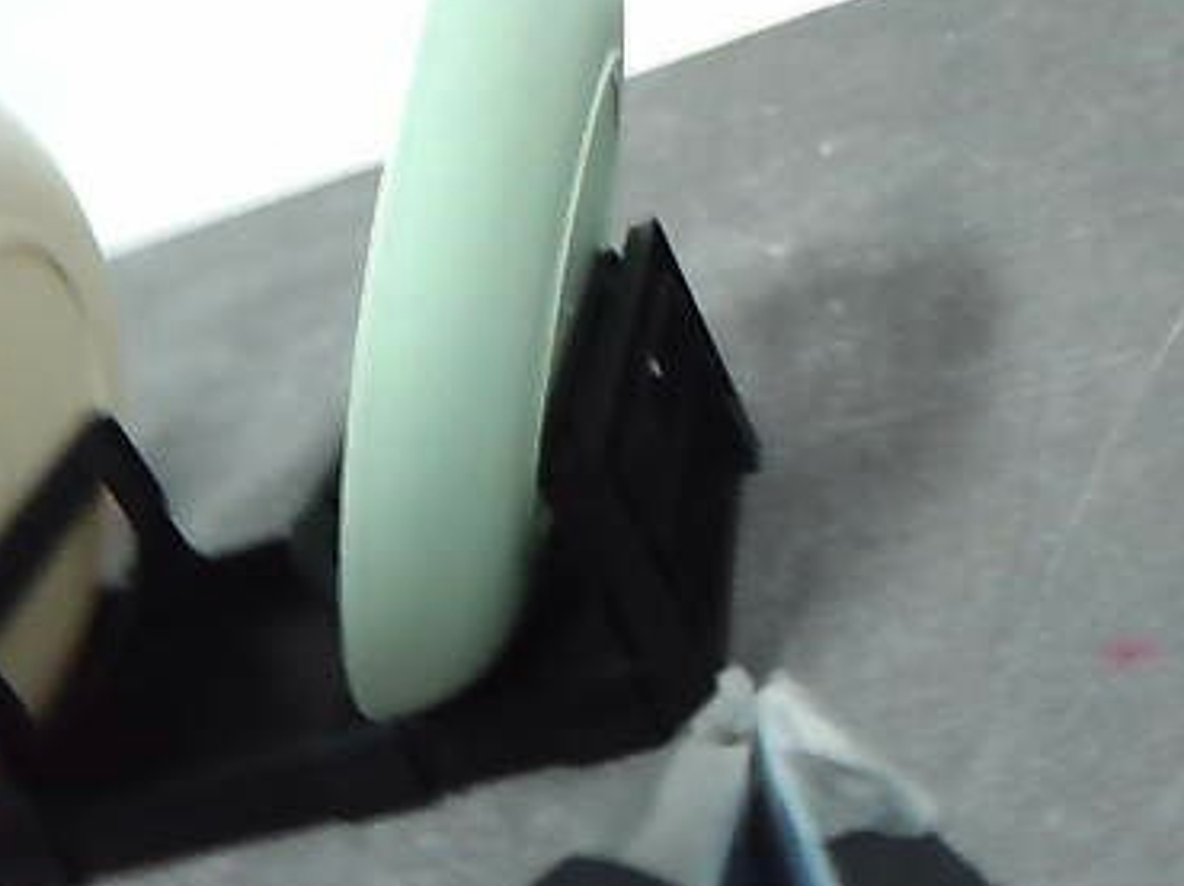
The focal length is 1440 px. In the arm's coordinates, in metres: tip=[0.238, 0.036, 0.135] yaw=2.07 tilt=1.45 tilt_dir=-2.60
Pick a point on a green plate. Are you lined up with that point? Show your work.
Green plate: at (481, 292)
Spot straight below the gripper: below the picture
Offset right in the picture ~ -0.050 m
Offset up in the picture ~ 0.136 m
Picture right, in the arm's axes = (cos(yaw), sin(yaw)) = (cos(2.07), sin(2.07)) = (-0.479, 0.878)
Picture up, in the arm's axes = (-sin(yaw), cos(yaw)) = (-0.878, -0.479)
Move = offset right * picture right + offset up * picture up = -0.050 * (-0.479, 0.878) + 0.136 * (-0.878, -0.479) = (-0.095, -0.109) m
New position = tip + move = (0.238, 0.036) + (-0.095, -0.109) = (0.143, -0.073) m
Length of the move = sqrt((-0.095)**2 + (-0.109)**2) = 0.145 m
Lined up (within 0.02 m)? 0.145 >= 0.02, so no
